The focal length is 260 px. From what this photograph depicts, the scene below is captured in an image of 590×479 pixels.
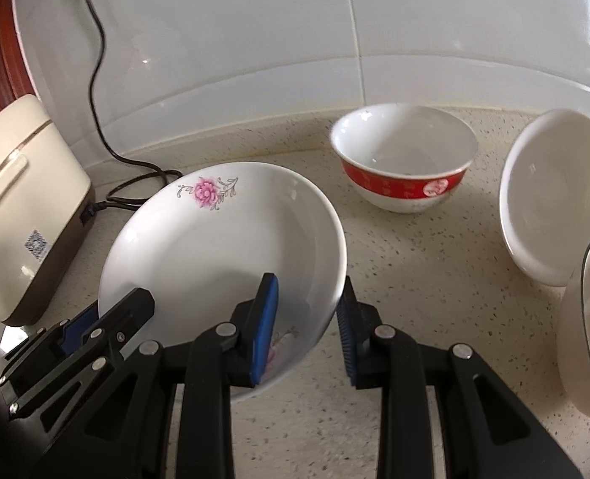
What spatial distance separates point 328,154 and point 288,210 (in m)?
0.12

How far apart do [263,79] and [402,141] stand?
0.485ft

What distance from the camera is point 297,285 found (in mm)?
135

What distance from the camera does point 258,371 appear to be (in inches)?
2.83

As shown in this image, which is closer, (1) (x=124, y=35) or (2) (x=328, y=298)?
(2) (x=328, y=298)

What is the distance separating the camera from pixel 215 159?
0.29m

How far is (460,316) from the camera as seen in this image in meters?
0.12

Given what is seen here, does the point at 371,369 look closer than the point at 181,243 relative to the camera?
Yes

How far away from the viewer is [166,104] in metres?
0.26

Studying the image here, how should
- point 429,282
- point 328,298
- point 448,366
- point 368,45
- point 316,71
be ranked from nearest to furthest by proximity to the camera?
point 448,366 → point 328,298 → point 429,282 → point 368,45 → point 316,71

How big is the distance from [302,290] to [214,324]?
0.05 m

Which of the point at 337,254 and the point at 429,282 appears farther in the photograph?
the point at 429,282

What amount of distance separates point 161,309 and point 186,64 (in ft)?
0.80

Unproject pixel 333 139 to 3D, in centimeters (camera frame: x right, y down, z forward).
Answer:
(2.6, -6.9, 17.0)

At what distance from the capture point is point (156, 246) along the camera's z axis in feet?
0.53

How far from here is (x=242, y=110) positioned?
254 mm

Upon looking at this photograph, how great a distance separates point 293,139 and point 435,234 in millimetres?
173

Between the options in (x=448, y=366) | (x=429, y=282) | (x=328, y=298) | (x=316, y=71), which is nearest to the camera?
(x=448, y=366)

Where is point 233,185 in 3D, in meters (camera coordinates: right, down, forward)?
(-0.042, -0.036, 0.172)

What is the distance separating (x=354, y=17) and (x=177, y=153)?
0.851 ft

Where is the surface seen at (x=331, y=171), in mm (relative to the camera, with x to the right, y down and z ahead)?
(34, -62, 233)

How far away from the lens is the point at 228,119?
0.27 meters

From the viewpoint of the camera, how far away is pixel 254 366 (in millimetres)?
71
